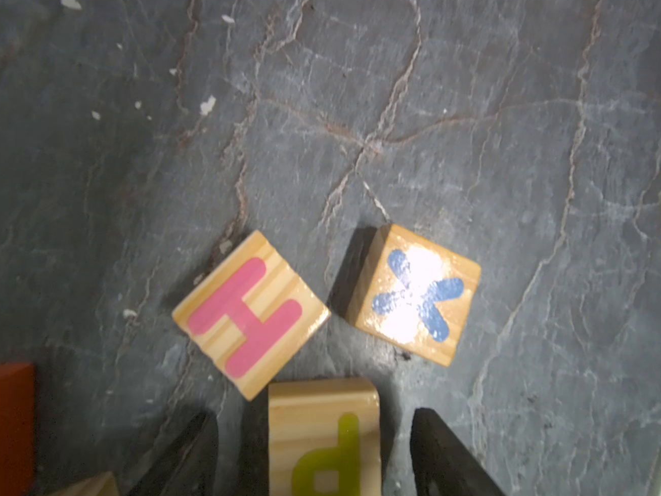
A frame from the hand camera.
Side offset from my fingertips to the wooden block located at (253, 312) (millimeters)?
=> left by 16 millimeters
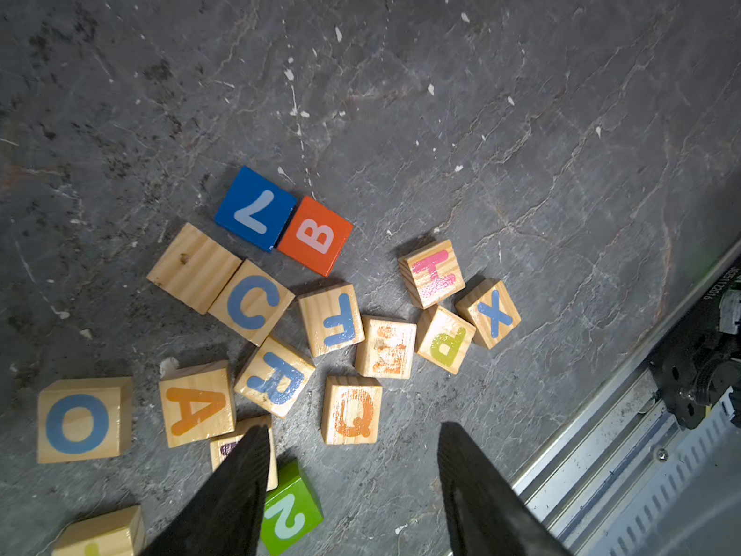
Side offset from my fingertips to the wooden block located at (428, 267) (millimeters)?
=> right by 42 millimeters
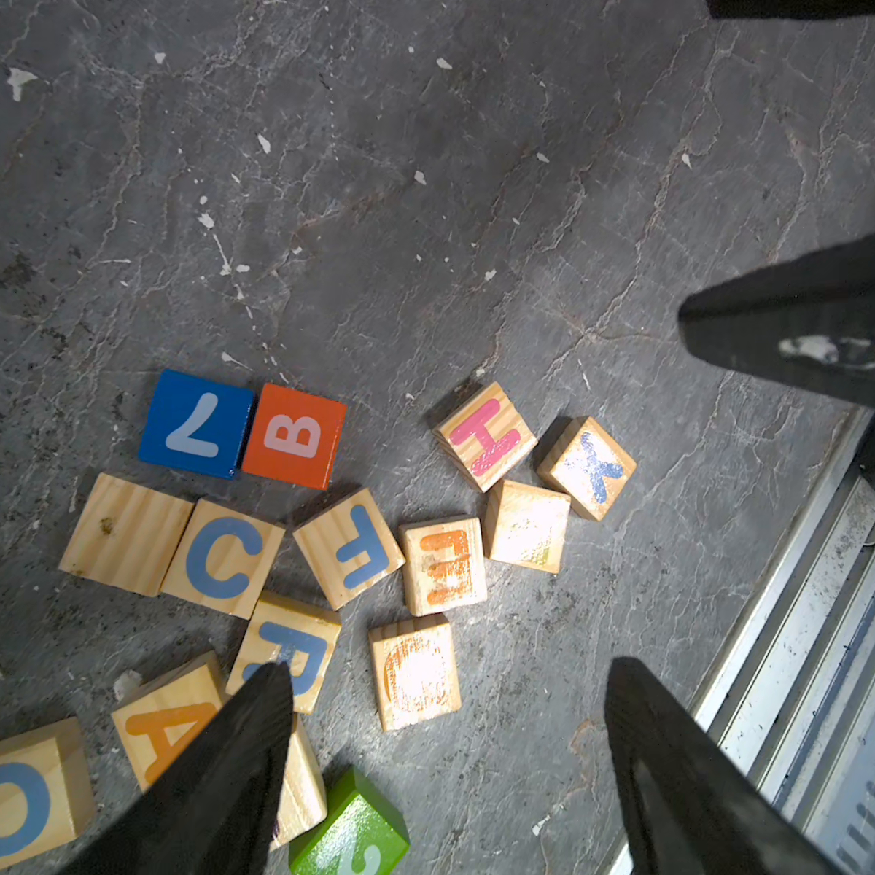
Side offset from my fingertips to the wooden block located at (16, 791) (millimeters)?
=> left by 127 millimeters
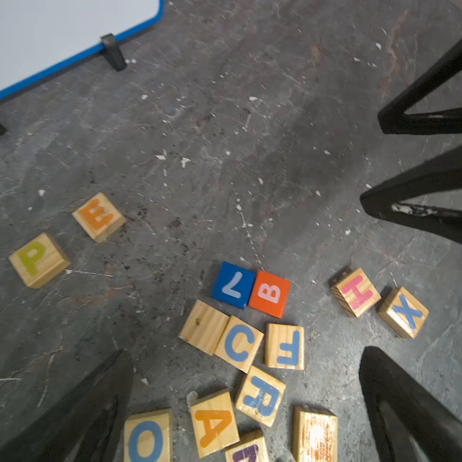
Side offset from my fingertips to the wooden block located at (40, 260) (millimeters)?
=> left by 164 millimeters
